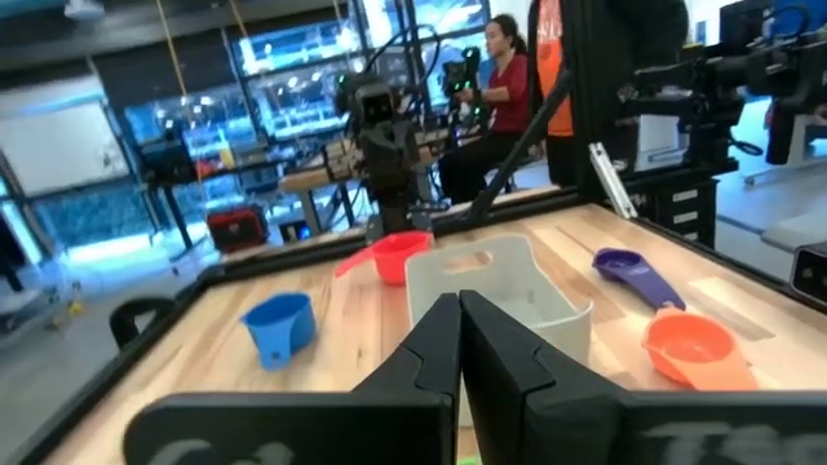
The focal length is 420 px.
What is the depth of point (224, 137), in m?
4.006
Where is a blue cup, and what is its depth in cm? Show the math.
Position in the image: (291, 335)
Endpoints: (255, 342), (313, 316)
Size in the image = √((313 − 255)² + (342 − 316)²) = 64 px
Real size ≈ 7.0 cm
Depth = focal length × real size ÷ size in the image = 420 × 7.0 ÷ 64 = 45.9 cm
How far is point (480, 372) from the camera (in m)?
0.082
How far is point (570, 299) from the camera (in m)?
0.461
